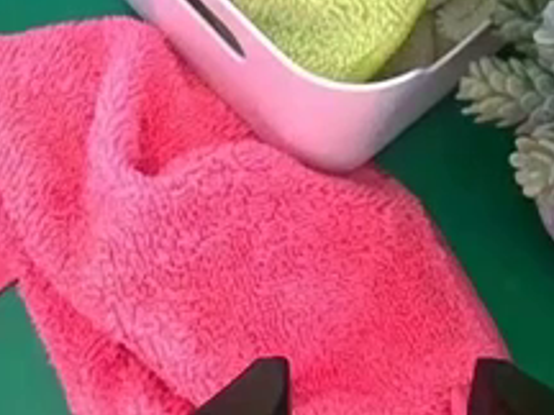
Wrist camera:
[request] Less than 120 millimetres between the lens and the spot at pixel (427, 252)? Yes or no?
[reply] No.
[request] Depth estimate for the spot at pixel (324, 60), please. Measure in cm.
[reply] Approximately 21.9 centimetres.
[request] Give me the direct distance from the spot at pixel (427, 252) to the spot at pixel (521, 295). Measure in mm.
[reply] Approximately 39 millimetres.
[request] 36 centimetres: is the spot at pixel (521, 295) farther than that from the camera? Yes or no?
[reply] No.
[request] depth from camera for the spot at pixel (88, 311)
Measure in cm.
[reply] Approximately 24.0 centimetres.
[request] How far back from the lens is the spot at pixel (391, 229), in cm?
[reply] Approximately 27.1 centimetres.
